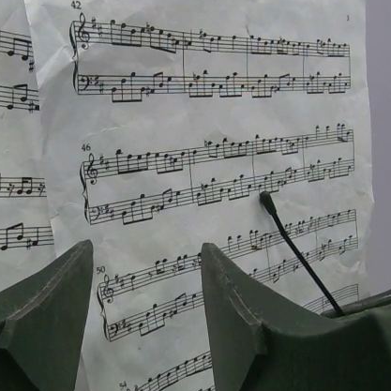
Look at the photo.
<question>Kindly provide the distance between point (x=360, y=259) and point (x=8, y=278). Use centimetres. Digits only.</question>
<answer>23.9</answer>
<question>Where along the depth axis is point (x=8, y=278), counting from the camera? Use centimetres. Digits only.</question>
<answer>13.9</answer>
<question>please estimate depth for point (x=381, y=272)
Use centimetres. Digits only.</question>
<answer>32.2</answer>
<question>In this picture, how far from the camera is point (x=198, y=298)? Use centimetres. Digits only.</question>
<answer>19.1</answer>
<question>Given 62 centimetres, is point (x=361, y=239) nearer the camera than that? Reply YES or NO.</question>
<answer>YES</answer>
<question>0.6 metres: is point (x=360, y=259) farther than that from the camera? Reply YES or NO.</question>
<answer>NO</answer>
